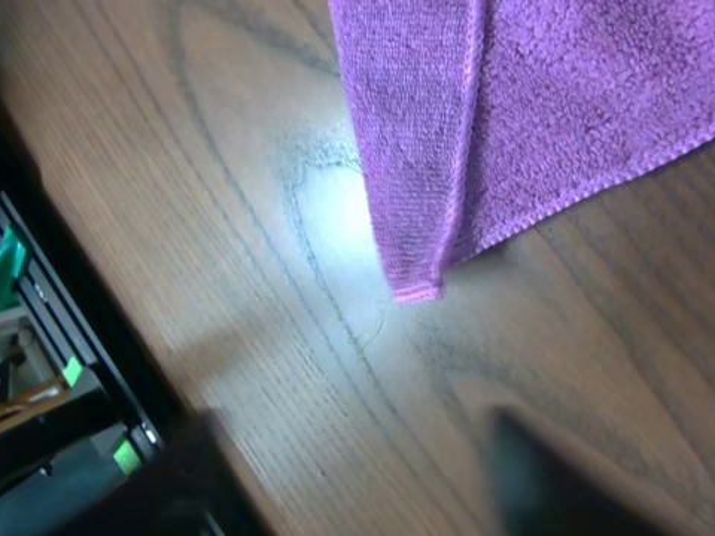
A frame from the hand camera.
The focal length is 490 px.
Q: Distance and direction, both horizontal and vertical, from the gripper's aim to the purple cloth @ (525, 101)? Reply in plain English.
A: For a straight-on approach to the purple cloth, shift the end effector 5.1 cm right and 5.6 cm up.
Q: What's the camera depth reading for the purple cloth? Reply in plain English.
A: Measured from the camera, the purple cloth is 14.0 cm away.
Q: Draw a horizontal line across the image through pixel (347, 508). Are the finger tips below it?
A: No.
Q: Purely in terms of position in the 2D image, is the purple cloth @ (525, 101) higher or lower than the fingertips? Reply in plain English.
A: The purple cloth @ (525, 101) is higher in the 2D image.
